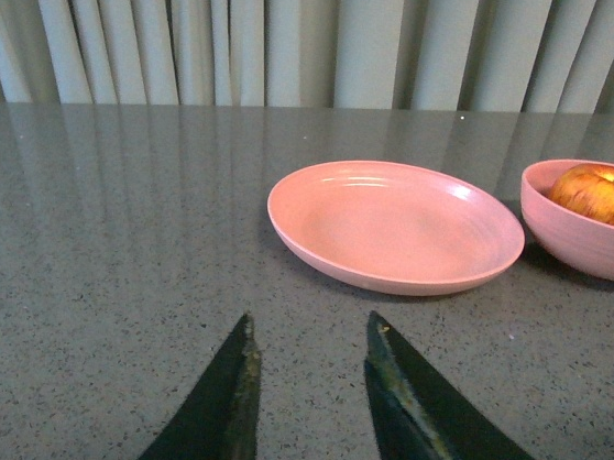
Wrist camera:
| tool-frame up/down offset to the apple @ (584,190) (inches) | 2.6 down |
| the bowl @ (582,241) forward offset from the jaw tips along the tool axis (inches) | 6.5 |
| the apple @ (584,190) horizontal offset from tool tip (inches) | 8.9 to the right |
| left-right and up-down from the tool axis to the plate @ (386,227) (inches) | 3.8 to the right, then 4.5 down |
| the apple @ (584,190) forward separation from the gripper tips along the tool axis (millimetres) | 208 |
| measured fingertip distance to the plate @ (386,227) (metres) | 0.283 |
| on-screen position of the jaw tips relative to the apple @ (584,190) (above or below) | below |
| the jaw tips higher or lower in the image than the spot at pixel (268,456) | higher |
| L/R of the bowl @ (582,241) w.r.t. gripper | right |
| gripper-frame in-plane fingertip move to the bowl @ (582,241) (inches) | 8.0 to the right, then 3.3 down |
